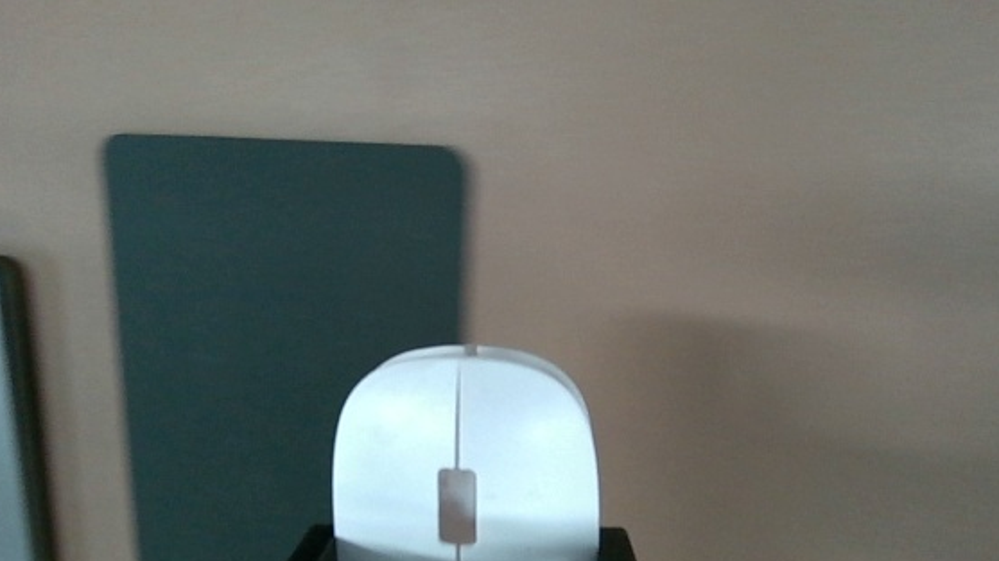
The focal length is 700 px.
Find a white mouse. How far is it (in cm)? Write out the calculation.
Pixel: (465, 484)
Edges: (338, 544), (596, 544)
Size in the image = 596 − 338 = 258 px
Actual size ≈ 5.5 cm
Distance from the camera = focal length × actual size ÷ size in the image = 700 × 5.5 ÷ 258 = 14.9 cm
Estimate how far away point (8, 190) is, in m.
0.304
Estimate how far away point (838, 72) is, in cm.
21.2
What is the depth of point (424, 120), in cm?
24.8
